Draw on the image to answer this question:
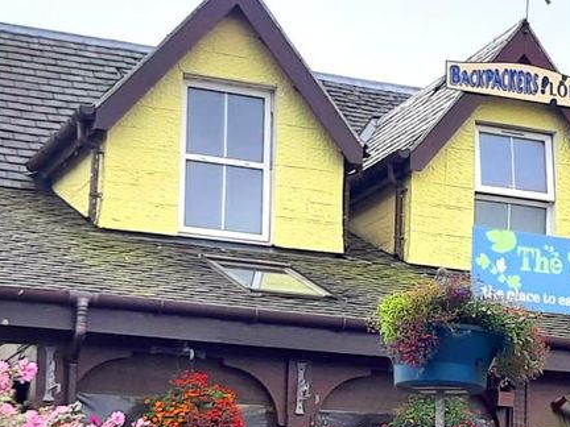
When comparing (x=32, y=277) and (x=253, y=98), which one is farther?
(x=253, y=98)

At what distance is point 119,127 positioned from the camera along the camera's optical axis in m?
16.4

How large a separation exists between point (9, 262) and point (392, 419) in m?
3.74

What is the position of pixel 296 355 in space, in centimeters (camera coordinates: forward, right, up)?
(1455, 10, -124)

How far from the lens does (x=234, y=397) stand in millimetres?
14198

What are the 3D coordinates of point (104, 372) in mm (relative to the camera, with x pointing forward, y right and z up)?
(14204, -1533, -1353)

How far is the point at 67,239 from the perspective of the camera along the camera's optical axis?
15366mm

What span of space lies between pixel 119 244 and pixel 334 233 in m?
2.60

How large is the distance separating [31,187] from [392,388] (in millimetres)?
4487

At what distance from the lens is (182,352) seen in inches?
558

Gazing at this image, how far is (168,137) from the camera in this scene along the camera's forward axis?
1666cm

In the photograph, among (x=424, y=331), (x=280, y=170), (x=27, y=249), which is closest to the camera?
(x=424, y=331)

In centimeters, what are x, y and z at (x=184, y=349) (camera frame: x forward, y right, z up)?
(1414, -86, -116)

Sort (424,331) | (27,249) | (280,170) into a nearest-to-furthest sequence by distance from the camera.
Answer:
(424,331)
(27,249)
(280,170)

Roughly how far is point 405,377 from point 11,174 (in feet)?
21.1

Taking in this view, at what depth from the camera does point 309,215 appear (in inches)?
675

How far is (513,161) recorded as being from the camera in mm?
18260

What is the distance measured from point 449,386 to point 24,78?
26.8 ft

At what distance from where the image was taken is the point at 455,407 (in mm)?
14396

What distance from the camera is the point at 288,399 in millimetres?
14486

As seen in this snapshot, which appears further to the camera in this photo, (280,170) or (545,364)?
(280,170)

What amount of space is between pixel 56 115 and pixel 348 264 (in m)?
3.79
